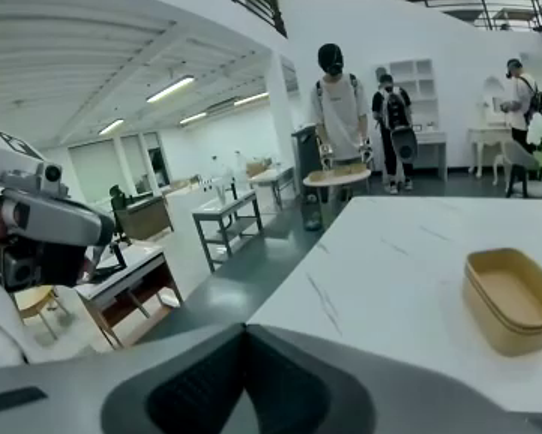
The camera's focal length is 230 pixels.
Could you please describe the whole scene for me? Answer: A wide-angle view shows a bright, white-walled room with several tables and desks on a dark, shiny floor. A white marbled surface with a brown container on it fills the right foreground, and dark gripper fingers are at the bottom edge. A few people wearing dark headwear stand in the background, and part of a robotic device is visible on the left.
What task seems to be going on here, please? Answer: A gripper seems to be working near a brown container on a table, though the exact task isn't clear.
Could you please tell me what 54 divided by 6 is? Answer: 54 divided by 6 is 9.
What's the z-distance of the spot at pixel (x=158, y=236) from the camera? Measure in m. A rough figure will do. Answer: 3.9
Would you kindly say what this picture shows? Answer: It shows a gripper's view of a white marbled table in a bright room with people and furniture in the background.
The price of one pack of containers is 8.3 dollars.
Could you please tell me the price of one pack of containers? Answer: 8.3 dollars
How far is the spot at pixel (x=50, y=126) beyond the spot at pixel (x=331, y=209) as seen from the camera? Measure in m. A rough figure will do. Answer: 1.2
